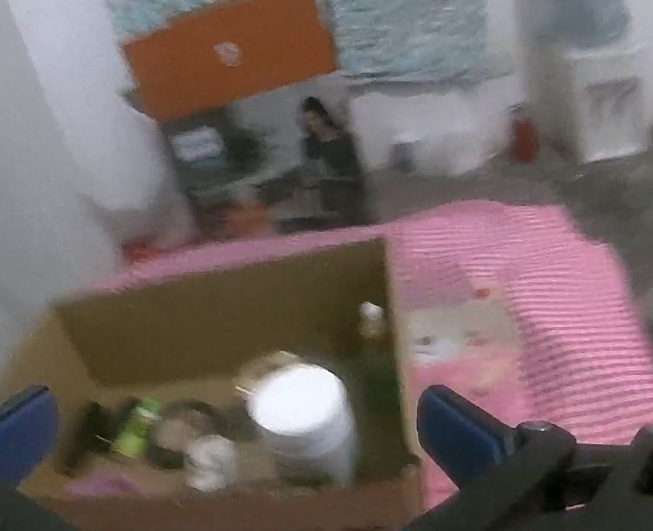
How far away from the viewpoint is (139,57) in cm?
110.8

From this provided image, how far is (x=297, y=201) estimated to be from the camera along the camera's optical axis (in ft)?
4.38

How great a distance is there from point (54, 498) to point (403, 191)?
159.5 centimetres

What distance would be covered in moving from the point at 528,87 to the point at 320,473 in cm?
177.8

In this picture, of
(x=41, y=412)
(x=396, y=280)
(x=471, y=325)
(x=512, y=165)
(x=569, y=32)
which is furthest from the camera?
(x=512, y=165)

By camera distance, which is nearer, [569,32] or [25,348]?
[25,348]

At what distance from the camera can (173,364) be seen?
493 mm

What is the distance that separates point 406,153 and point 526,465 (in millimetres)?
1854

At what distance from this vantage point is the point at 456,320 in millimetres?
494

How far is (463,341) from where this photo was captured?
47.2 cm

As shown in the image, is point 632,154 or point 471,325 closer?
point 471,325

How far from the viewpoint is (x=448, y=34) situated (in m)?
1.70

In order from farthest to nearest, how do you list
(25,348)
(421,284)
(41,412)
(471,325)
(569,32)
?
(569,32) > (421,284) > (471,325) > (25,348) > (41,412)

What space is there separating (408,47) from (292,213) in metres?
0.79

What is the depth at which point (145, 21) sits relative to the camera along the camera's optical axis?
5.639 feet

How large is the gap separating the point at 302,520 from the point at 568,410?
0.719ft

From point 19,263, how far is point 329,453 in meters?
1.42

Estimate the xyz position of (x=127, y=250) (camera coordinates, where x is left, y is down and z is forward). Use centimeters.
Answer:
(58.1, -4.3, 158.8)

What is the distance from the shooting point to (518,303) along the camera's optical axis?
47.3cm

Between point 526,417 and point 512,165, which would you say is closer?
point 526,417

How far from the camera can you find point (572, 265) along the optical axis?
506 mm

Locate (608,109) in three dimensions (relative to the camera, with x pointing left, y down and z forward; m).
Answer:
(-0.891, -0.470, 1.559)

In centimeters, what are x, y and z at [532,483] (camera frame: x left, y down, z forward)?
(-3.1, 3.1, 7.3)
